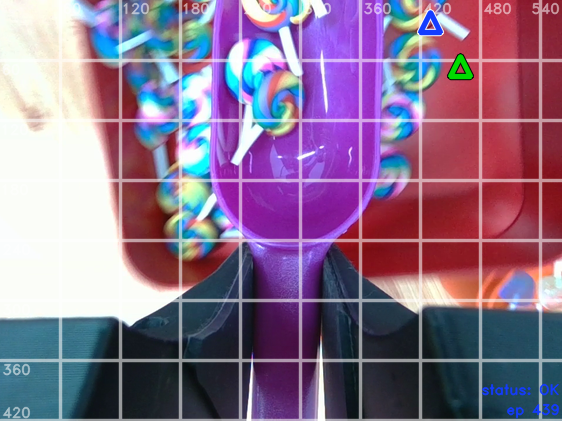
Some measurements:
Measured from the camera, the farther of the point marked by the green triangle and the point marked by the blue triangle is the point marked by the green triangle.
